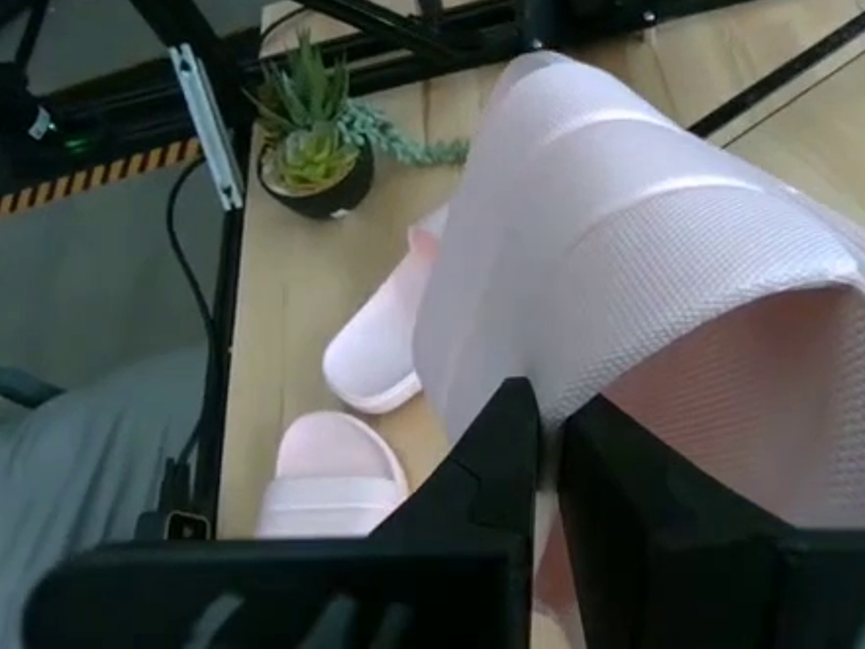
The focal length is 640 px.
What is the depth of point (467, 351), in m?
0.14
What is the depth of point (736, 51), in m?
0.58
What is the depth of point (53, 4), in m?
2.59
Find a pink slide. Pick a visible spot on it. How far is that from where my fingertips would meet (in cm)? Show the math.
Where the fingertips would meet: pixel (552, 408), depth ≈ 10.9 cm
Pink slide: pixel (336, 491), depth ≈ 42.4 cm
Ahead = object depth − fingertip depth = 42.4 − 10.9 = 31.5 cm
Right of the fingertips ≈ -11.3 cm
Down from the fingertips ≈ 10.9 cm
Total distance = √(ahead² + right² + down²) = √(31.5² + (-11.3)² + 10.9²) = 35.2 cm
